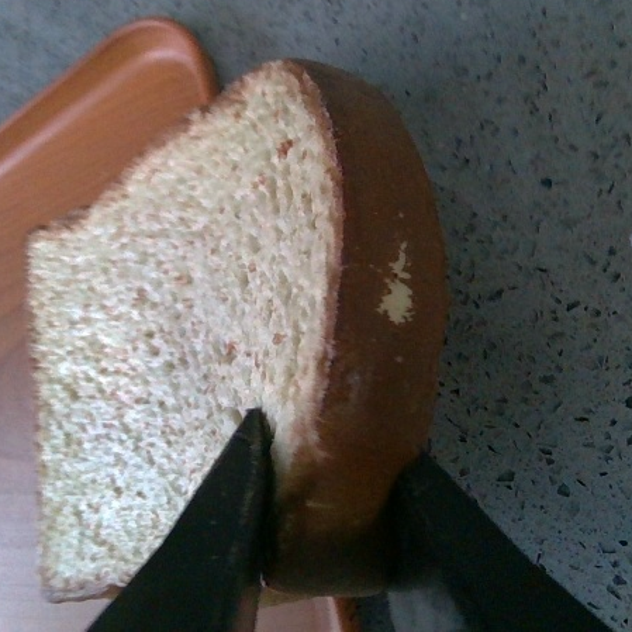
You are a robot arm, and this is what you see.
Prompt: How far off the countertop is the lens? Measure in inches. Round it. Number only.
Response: 5

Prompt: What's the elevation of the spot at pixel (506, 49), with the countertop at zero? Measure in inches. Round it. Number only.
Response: 0

